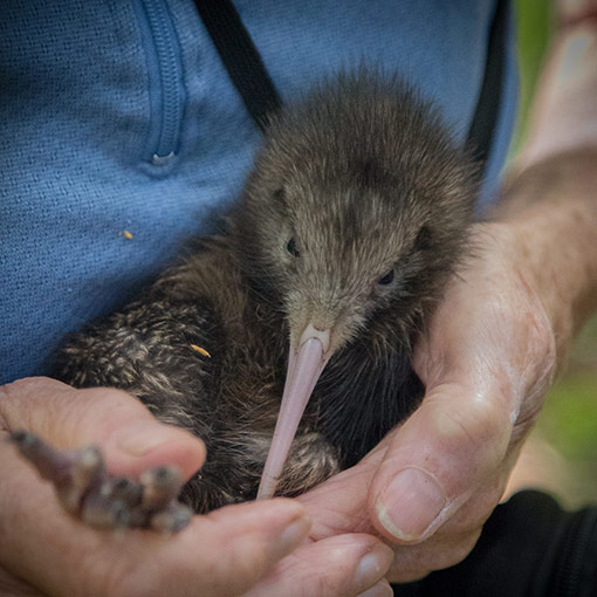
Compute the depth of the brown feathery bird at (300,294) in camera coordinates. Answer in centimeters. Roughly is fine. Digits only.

27

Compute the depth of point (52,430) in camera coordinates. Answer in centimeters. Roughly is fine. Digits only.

22

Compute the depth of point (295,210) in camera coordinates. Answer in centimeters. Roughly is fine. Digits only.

28

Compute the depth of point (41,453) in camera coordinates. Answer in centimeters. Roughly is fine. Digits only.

20

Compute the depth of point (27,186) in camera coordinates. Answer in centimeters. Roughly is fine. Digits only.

26

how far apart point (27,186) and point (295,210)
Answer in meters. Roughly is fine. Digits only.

0.07

